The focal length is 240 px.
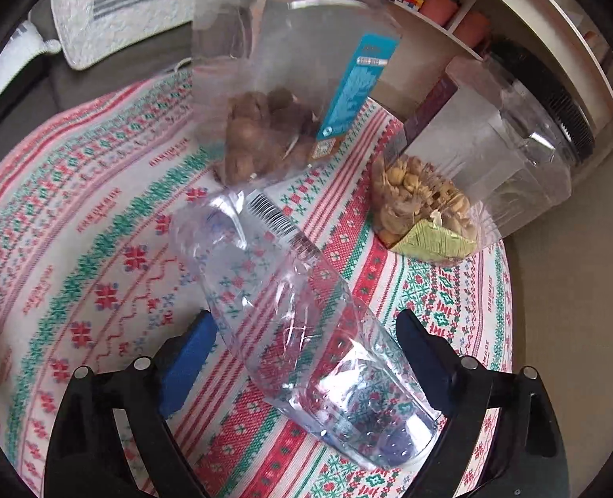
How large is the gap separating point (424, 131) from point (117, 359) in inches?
8.82

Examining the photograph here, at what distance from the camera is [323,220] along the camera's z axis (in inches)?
6.51

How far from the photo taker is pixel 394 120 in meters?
0.257

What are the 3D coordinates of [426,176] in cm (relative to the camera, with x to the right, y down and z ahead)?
(7.6, -4.6, 13.7)

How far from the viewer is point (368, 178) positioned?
20.1 centimetres

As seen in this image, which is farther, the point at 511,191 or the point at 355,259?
the point at 355,259

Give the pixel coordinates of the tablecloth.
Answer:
(90, 247)

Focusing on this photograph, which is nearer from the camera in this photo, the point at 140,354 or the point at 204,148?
the point at 140,354

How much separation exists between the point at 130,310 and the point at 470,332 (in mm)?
243

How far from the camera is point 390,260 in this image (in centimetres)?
16.9

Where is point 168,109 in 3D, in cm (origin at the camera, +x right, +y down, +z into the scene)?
(-13.2, -13.3, 17.8)

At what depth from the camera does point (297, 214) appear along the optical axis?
16.1 cm

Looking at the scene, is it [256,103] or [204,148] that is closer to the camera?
[256,103]

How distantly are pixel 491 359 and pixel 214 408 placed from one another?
0.752 ft

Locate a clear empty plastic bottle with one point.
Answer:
(291,314)

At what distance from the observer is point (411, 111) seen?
0.858m

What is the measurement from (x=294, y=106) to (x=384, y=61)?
0.193 feet

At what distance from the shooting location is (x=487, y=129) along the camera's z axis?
0.089 meters

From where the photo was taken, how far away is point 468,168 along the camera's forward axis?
0.112 meters
